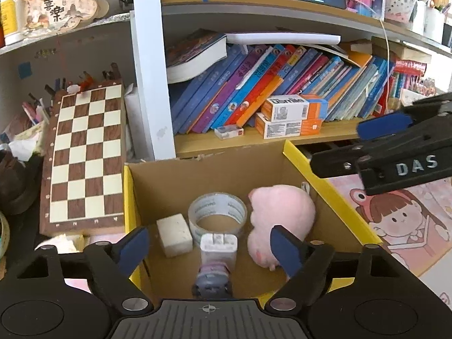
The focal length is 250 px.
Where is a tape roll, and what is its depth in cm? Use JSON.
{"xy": [218, 211], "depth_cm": 40.2}
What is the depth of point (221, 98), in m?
0.51
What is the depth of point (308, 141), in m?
0.54
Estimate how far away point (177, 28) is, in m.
0.58
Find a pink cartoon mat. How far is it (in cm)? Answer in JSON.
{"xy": [412, 217], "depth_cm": 37.0}
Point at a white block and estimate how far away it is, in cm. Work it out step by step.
Pixel: (175, 235)
Edge pixels: (168, 216), (181, 254)
Size in pixels = sqrt((181 - 168)^2 + (254 - 216)^2) = 40 px
Real size: about 5.8 cm
Depth = focal length * real size / size in pixels = 250 * 5.8 / 40 = 36.2 cm
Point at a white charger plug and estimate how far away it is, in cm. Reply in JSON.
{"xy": [219, 249], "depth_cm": 29.3}
